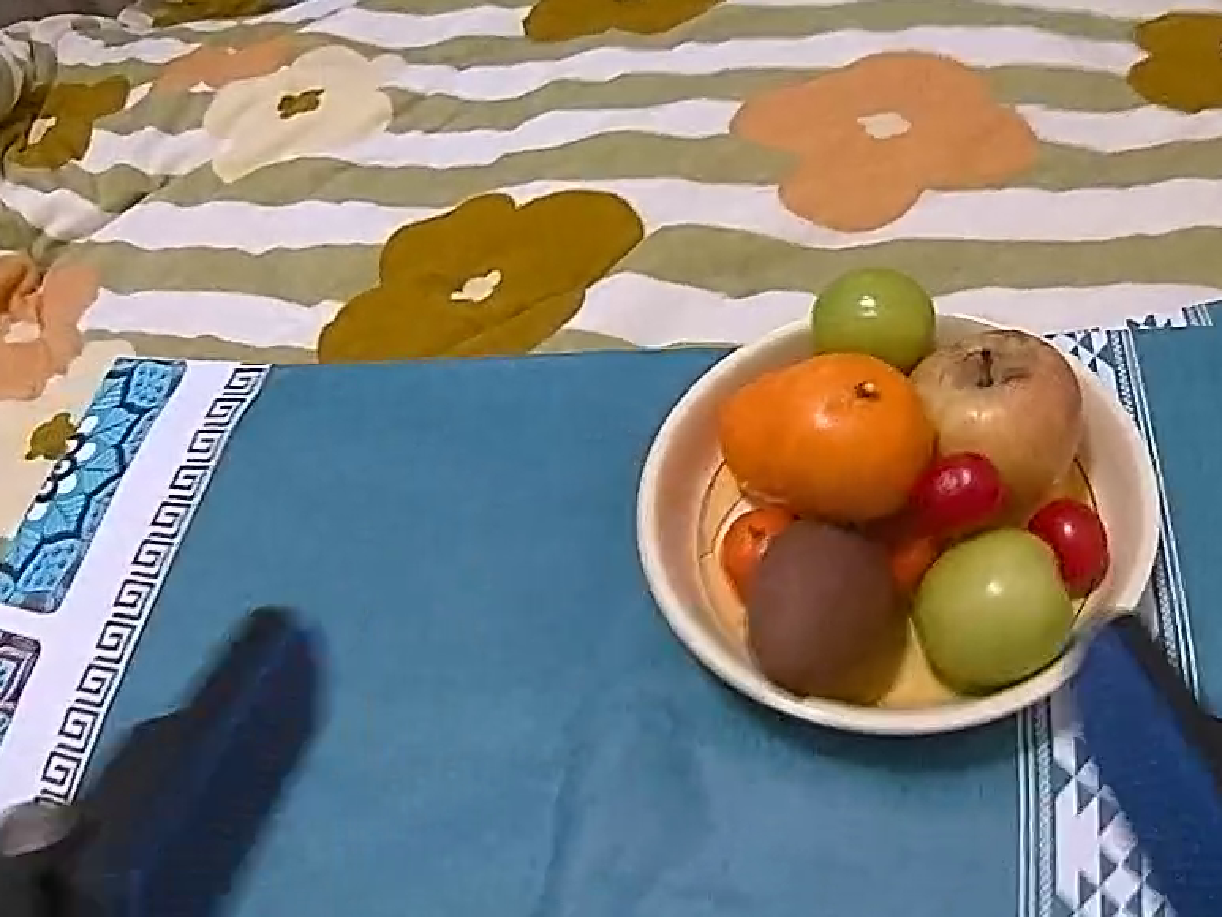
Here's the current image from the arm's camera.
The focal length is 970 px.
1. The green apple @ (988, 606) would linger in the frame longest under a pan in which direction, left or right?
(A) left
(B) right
B
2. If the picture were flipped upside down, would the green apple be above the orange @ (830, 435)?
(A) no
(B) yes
B
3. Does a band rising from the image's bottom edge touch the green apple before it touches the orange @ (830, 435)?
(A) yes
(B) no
A
